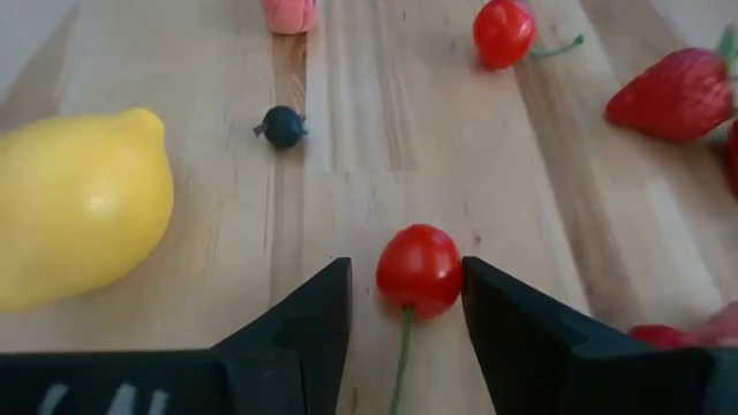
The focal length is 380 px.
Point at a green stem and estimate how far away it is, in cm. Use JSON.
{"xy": [404, 355], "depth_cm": 10.5}
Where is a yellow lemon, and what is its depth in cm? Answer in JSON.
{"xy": [75, 208], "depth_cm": 8.9}
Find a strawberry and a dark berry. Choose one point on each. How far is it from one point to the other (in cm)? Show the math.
Strawberry: at (676, 93), depth ≈ 12.7 cm
Dark berry: at (283, 127), depth ≈ 13.0 cm
Difference in the image plane ≈ 13.6 cm
Depth difference = 13.0 - 12.7 = 0.3 cm
Straight-line distance = √(difference in the image plane² + depth difference²) = √(13.6² + 0.3²) = 13.6 cm
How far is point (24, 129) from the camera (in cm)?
9.5
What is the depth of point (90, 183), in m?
0.091
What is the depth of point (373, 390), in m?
0.102
